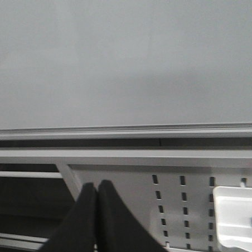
Prompt: Tell me the along-axis distance from the gripper's tips to the white tray at pixel (246, 226). Report lengths in cm. Digits only.
Response: 19.0

Prompt: left/right distance from the fingertips to the white tray at pixel (246, 226)
Report lengths in cm. Digits only. Count right as positive.
Response: +19.3

Prompt: vertical offset, wrist-cam image, gripper line to the white tray at pixel (246, 226)
Report lengths in cm. Digits only. Count down as positive.
Response: +17.5

